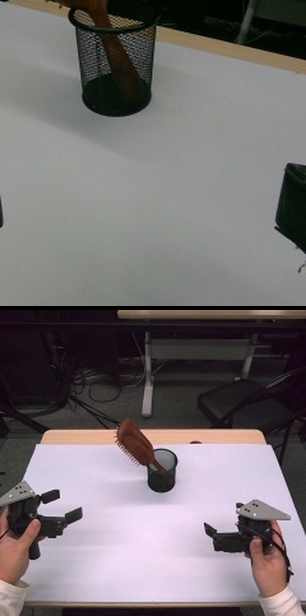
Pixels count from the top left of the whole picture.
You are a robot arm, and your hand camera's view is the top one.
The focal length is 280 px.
What's the range from the camera to pixel (72,265)? A rough figure will do. -> roughly 19 cm
What's the range from the camera to pixel (128,34)? A rough figure will do. -> roughly 25 cm
What's the range from the camera to the cup at (116,59)? A rough figure will do. -> roughly 26 cm
What's the range from the camera to pixel (184,265)? A rough figure will do. -> roughly 20 cm
What's the range from the camera to pixel (19,241)? A rough figure will do. -> roughly 20 cm
What's the range from the camera to pixel (45,105)? A rough figure will do. -> roughly 31 cm
How far does the camera sit from pixel (296,55)? A rough figure will do. -> roughly 179 cm
